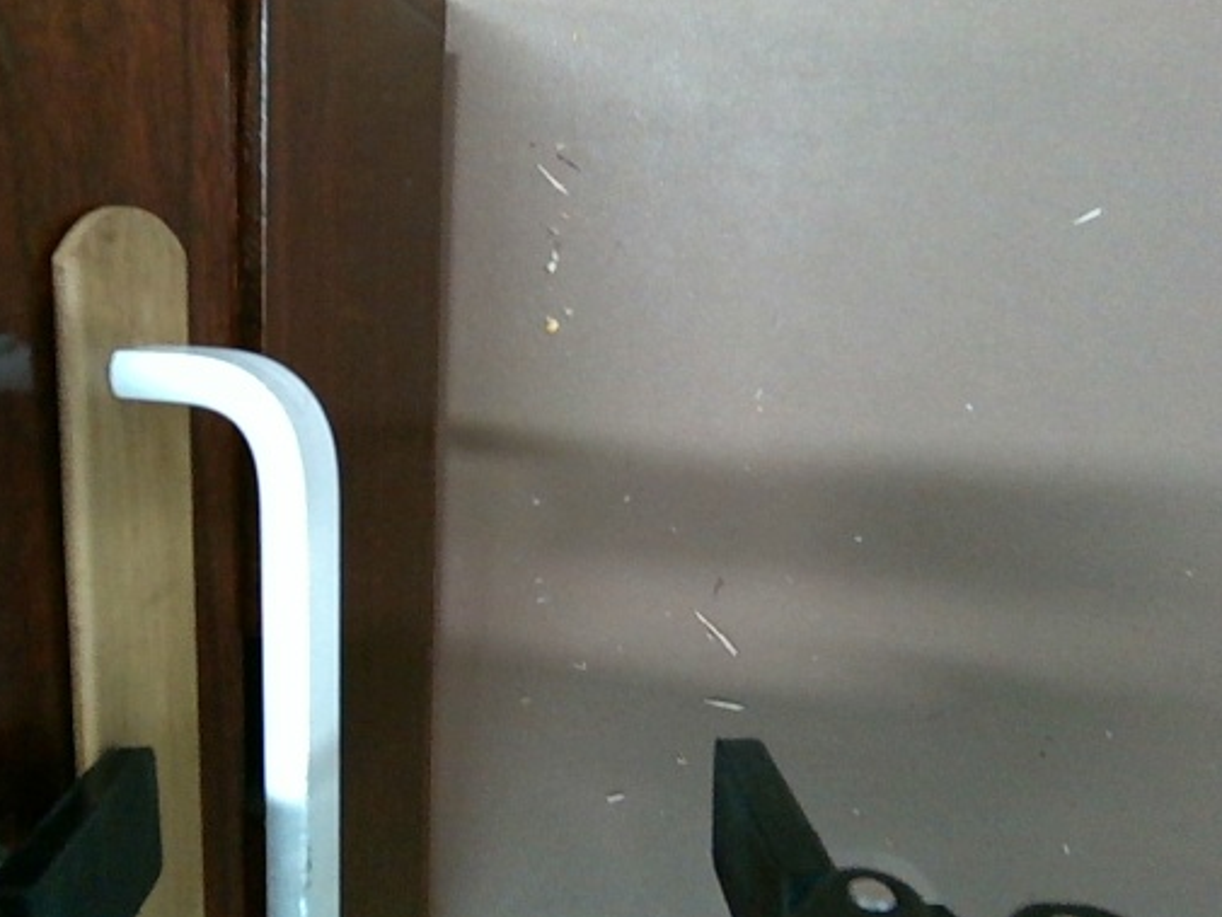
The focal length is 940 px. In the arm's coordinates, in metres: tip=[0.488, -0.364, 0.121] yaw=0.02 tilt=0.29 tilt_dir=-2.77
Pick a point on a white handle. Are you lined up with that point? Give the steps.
White handle: pixel (250, 388)
Going straight down, the gripper lands at: (578, 546)
Error right in the image ≈ -0.020 m
Error up in the image ≈ 0.071 m
Image right, in the arm's axes = (cos(yaw), sin(yaw)) = (cos(0.02), sin(0.02)) = (1.000, 0.020)
Image up, in the arm's axes = (-sin(yaw), cos(yaw)) = (-0.020, 1.000)
Move = error right × image right + error up × image up = -0.020 × (1.000, 0.020) + 0.071 × (-0.020, 1.000) = (-0.021, 0.071) m
Target = tip + move = (0.488, -0.364) + (-0.021, 0.071) = (0.467, -0.293) m
Length of the move = √((-0.021)² + 0.071²) = 0.074 m
Lined up (within 0.02 m)? 0.074 ≥ 0.02, so no
